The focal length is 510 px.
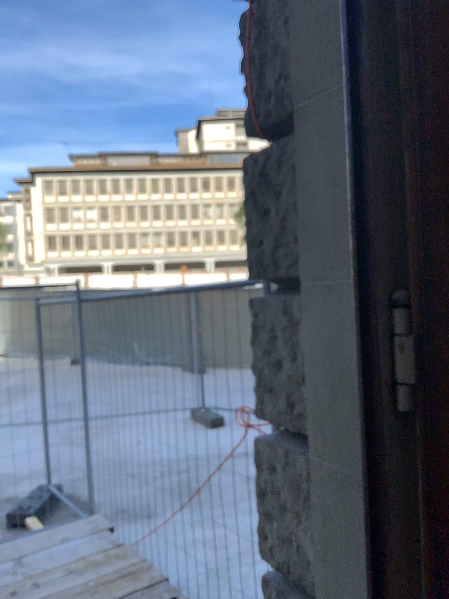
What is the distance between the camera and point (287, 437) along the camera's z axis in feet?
5.52

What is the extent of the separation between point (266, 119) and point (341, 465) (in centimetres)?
111

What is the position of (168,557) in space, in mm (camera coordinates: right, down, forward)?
(-392, 1875, 3604)

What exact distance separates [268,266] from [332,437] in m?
0.60

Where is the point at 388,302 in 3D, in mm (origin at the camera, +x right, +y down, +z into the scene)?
(327, 18, 1006)

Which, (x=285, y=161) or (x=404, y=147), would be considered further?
(x=285, y=161)

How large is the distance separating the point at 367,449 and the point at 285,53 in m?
1.16

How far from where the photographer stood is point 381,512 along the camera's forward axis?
1.01m

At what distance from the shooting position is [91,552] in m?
3.28

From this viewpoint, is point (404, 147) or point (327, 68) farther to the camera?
point (327, 68)

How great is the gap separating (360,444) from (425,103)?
66 cm

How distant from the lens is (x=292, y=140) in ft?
4.91

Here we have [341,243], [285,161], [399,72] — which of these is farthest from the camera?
[285,161]

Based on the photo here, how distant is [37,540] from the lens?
3.45 meters

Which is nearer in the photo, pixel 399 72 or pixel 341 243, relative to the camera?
pixel 399 72

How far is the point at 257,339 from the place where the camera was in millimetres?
1827

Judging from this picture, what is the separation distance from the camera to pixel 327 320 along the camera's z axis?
1410mm

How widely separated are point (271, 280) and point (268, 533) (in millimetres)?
885

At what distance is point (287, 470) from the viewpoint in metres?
1.67

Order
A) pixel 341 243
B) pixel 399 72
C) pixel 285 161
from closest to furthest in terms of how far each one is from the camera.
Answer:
pixel 399 72 → pixel 341 243 → pixel 285 161

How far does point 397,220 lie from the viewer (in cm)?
101

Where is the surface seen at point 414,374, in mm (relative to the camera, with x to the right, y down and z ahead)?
(358, 153, 954)

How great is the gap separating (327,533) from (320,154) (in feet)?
3.53
